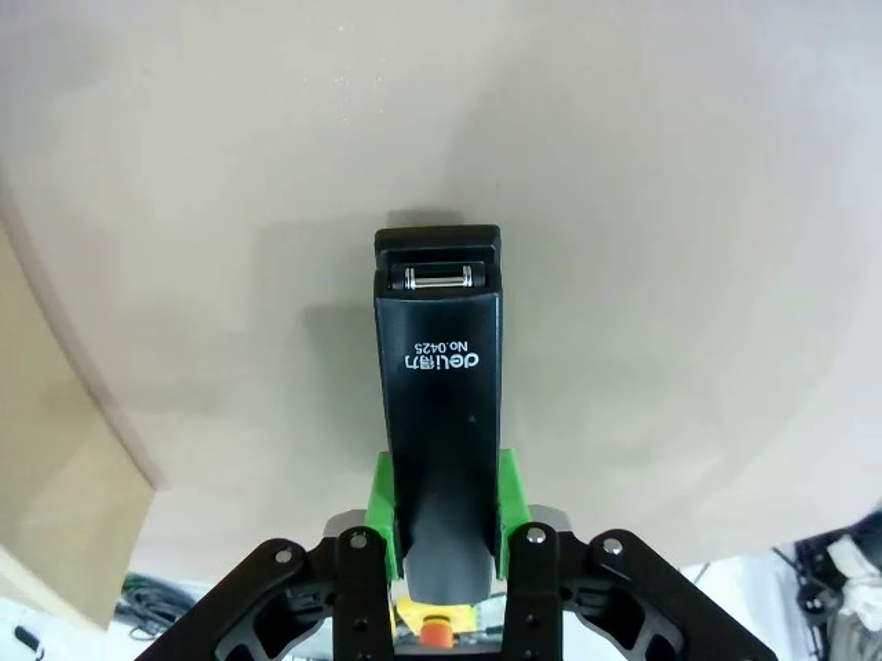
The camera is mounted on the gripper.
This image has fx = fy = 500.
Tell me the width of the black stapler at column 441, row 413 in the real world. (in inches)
1.1 inches.
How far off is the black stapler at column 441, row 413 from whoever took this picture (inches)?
4.5 inches.
